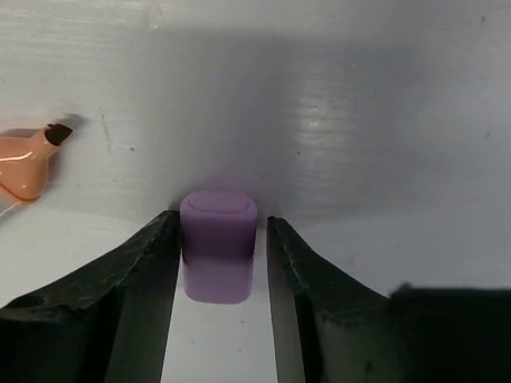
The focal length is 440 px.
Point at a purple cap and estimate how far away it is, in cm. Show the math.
Location: (218, 220)
Edges: (182, 247), (254, 247)
Span in the image = 254 − 182 = 72 px
True span ≈ 2.2 cm
Distance from the camera = focal length × true span ÷ span in the image = 440 × 2.2 ÷ 72 = 13.4 cm
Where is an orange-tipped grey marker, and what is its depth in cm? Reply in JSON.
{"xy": [1, 175], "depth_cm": 12.6}
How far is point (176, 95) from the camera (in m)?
0.12
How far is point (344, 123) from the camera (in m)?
0.13
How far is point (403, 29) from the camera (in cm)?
11.5
